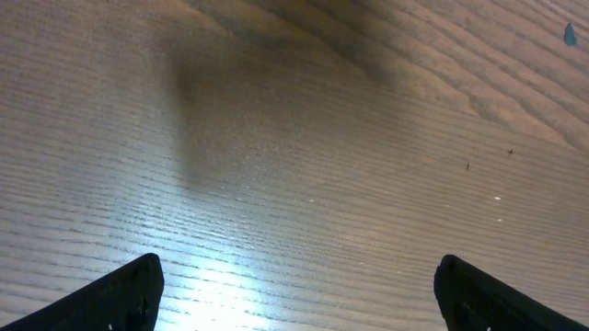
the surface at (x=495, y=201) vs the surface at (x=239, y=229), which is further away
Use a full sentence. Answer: Of the surface at (x=495, y=201) and the surface at (x=239, y=229), the more distant from the viewpoint is the surface at (x=495, y=201).
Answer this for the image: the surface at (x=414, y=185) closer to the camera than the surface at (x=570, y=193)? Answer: yes
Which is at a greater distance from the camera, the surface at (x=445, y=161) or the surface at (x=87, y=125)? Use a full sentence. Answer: Between the surface at (x=445, y=161) and the surface at (x=87, y=125), the one lying at greater depth is the surface at (x=445, y=161).
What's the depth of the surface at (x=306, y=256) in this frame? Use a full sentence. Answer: In this image, the depth of the surface at (x=306, y=256) is roughly 196 mm.
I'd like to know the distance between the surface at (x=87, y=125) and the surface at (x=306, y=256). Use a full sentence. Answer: Taking depth into account, the surface at (x=87, y=125) and the surface at (x=306, y=256) are 148 mm apart.
